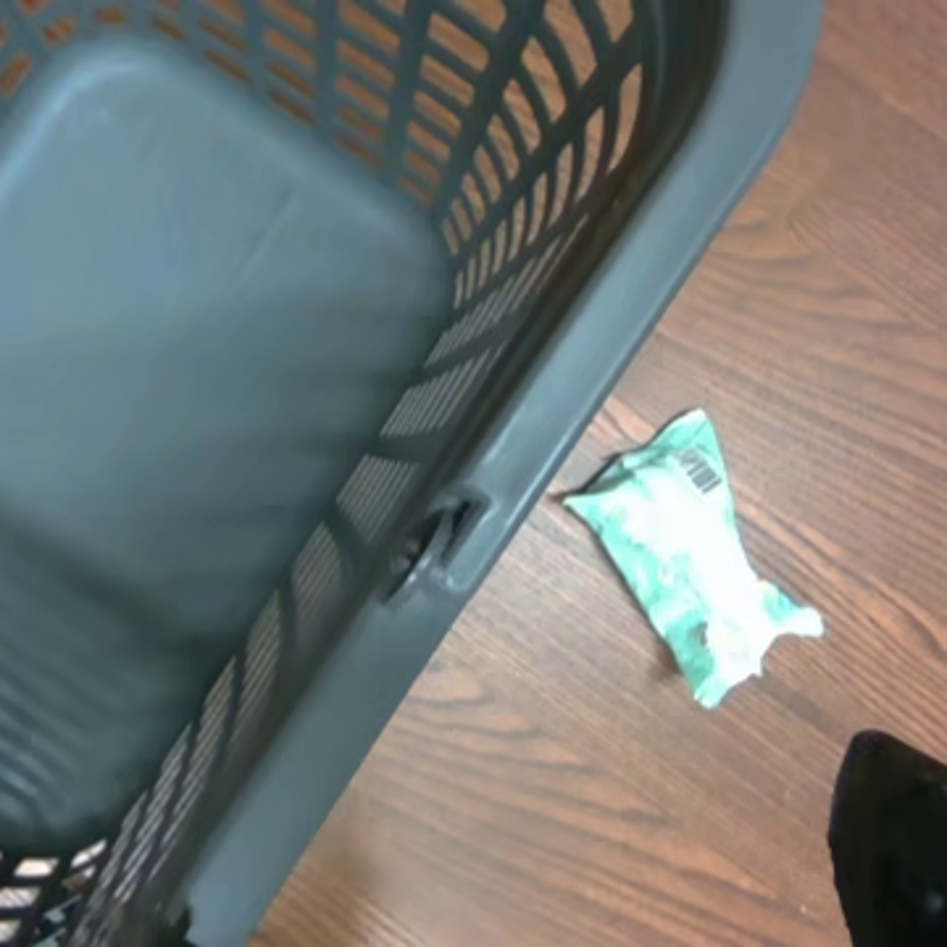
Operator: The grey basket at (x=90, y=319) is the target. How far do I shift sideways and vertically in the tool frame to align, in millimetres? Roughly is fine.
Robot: 138 mm to the left, then 43 mm down
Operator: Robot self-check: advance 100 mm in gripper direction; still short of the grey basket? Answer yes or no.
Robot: Yes
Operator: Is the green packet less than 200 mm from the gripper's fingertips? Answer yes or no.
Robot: No
